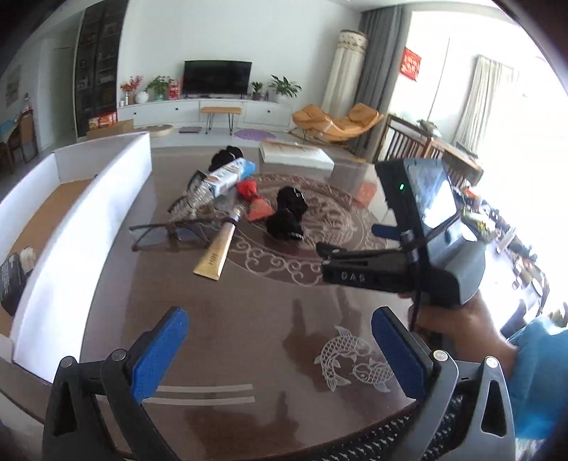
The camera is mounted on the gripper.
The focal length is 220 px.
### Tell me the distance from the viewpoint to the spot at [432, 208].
5.7 inches.

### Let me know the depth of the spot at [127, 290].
8.9 inches.

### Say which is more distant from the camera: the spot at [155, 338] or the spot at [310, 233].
The spot at [310, 233].

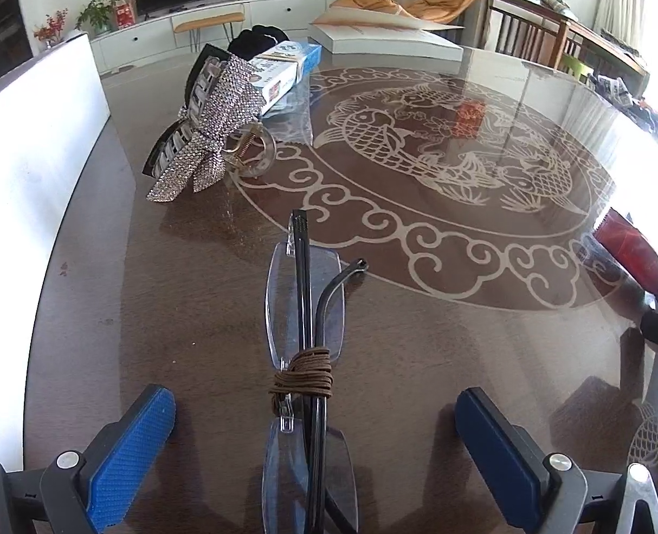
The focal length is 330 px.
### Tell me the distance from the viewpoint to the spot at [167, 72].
13.6 inches.

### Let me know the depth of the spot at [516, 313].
5.4 inches.

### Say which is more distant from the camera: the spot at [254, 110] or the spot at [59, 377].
The spot at [254, 110].

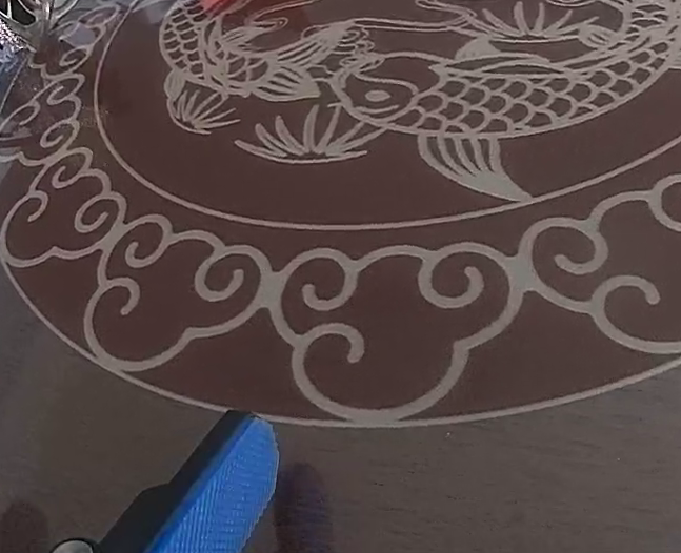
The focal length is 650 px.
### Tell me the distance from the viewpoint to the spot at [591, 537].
4.0 inches.

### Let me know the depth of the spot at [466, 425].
4.8 inches.

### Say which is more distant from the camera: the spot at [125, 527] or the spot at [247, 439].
The spot at [247, 439].

